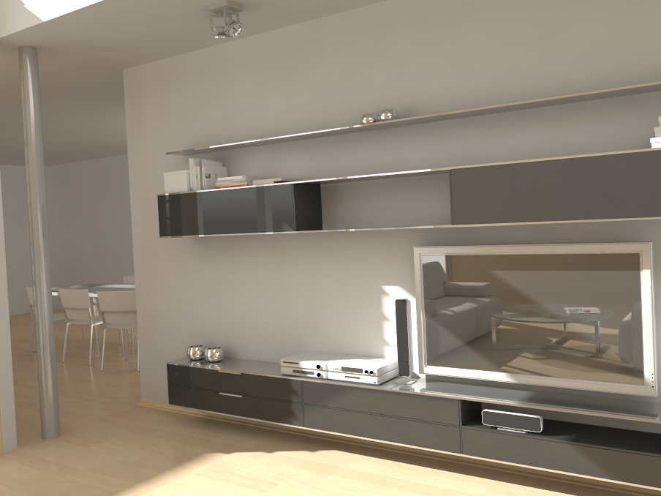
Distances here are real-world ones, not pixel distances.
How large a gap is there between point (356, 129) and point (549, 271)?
4.52 ft

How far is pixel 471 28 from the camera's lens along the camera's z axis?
356 cm

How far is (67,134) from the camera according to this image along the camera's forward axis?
8311 mm

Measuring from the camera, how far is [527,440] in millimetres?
3230

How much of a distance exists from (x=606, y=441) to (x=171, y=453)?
8.32 feet

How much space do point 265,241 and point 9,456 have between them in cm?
215

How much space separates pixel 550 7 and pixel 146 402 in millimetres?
4046

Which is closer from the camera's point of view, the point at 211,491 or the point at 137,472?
the point at 211,491

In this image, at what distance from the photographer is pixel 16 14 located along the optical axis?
158 inches

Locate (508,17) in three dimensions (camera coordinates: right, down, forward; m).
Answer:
(0.94, -1.22, 3.45)

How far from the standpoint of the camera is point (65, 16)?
149 inches

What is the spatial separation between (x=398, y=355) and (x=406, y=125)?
1.34 meters

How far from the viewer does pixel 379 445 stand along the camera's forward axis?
4032mm

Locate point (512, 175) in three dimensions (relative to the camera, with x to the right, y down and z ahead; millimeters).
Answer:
(888, -353, 3188)

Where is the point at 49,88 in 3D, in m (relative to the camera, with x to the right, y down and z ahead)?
(-2.48, -1.41, 5.64)

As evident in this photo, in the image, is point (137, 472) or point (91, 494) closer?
point (91, 494)

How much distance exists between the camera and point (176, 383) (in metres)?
4.57

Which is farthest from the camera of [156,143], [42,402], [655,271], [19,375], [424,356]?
[19,375]

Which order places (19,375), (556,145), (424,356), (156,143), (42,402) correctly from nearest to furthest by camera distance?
(556,145)
(424,356)
(42,402)
(156,143)
(19,375)

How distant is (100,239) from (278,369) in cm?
804

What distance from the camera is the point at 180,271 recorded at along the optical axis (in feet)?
16.1

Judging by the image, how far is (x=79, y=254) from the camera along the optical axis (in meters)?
11.7
